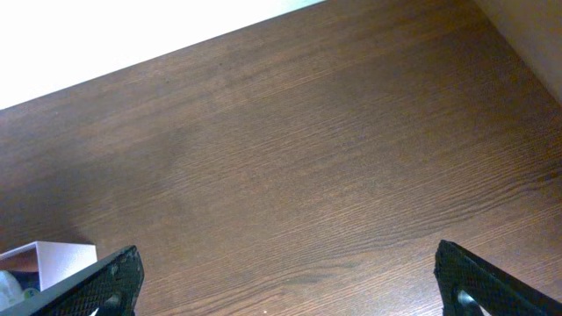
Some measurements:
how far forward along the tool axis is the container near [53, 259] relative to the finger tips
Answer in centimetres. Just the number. 16.1
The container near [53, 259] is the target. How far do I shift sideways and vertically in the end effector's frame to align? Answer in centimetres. left 24.8, down 15.9
